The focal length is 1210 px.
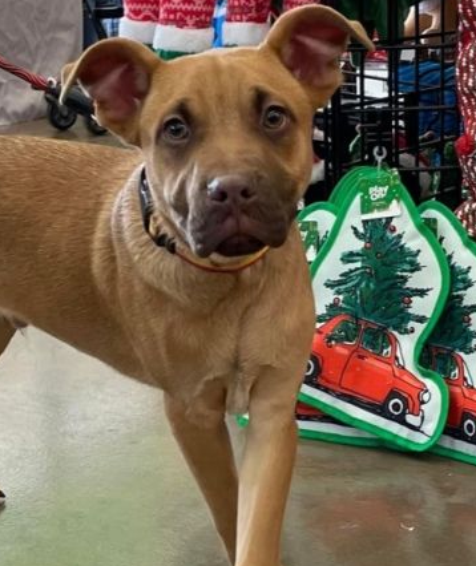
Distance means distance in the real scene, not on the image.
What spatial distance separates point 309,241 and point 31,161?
3.06 ft

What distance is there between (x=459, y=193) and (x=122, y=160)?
1.36 m

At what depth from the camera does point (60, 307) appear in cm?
224

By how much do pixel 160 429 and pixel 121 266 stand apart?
3.08ft

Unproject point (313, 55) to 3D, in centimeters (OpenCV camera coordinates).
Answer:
(12, -38, 202)

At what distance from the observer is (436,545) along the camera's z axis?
2.33 m

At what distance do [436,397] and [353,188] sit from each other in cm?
56

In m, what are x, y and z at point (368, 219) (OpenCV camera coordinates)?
(0.31, -0.15, 2.93)

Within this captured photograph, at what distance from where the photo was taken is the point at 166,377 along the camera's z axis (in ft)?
6.70

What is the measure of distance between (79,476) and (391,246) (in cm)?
91

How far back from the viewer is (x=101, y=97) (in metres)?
1.99

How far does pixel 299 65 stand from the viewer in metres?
2.03

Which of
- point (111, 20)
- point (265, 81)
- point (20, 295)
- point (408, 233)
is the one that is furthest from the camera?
point (111, 20)

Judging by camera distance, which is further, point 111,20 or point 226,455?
point 111,20

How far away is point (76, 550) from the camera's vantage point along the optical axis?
7.65 feet

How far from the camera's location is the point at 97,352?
2277 millimetres

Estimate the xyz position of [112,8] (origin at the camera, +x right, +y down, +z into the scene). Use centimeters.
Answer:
(-95, -207, 912)

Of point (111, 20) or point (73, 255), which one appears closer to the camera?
point (73, 255)

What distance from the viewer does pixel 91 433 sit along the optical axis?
9.63 ft

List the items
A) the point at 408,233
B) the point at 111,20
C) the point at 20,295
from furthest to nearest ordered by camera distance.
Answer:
the point at 111,20 → the point at 408,233 → the point at 20,295

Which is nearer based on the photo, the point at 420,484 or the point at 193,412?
the point at 193,412

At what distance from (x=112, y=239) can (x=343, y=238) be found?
3.10ft

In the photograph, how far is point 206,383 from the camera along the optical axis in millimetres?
2005
